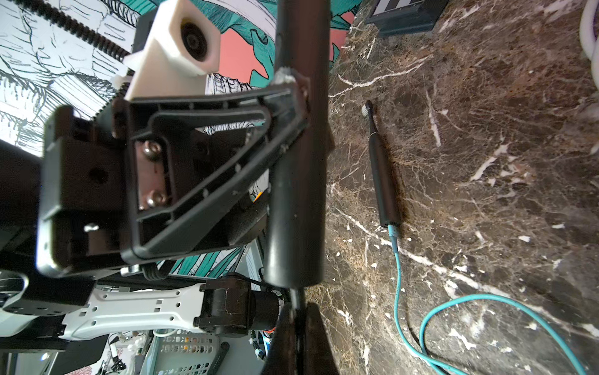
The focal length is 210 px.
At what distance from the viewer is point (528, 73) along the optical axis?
19.6 cm

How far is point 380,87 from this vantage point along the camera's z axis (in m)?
0.358

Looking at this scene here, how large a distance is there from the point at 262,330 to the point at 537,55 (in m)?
0.494

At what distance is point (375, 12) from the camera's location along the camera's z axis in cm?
36.5

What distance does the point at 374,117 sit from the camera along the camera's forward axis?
0.351 m

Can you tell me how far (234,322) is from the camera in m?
0.333

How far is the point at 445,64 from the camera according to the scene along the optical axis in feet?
0.885

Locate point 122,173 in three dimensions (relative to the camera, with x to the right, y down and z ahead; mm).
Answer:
(-74, -8, 89)

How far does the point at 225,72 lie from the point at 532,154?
0.544 meters

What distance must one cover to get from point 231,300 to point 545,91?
440 millimetres

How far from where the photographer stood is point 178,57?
124 millimetres

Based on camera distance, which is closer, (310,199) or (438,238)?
(310,199)

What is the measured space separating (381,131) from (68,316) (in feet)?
1.735

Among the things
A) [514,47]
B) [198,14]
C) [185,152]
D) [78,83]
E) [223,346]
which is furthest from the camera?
[223,346]

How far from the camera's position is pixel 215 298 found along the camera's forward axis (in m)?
0.343

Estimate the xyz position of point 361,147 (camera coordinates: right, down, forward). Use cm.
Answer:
(11.1, -7.2, 35.8)

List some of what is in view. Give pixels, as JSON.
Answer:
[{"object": "teal cable", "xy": [397, 269]}]

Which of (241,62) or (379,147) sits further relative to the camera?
(241,62)
